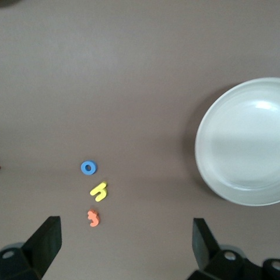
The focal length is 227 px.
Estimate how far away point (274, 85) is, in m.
0.33
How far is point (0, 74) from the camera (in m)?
0.37
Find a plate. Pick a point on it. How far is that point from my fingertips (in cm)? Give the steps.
Where the fingertips would meet: at (129, 223), depth ≈ 16.4 cm
Plate: at (261, 140), depth ≈ 35.7 cm
Ahead = object depth - fingertip depth = 35.7 - 16.4 = 19.3 cm
Right of the fingertips ≈ 19.8 cm
Down from the fingertips ≈ -6.1 cm
Distance = √(ahead² + right² + down²) = √(19.3² + 19.8² + (-6.1)²) = 28.3 cm
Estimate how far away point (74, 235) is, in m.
0.42
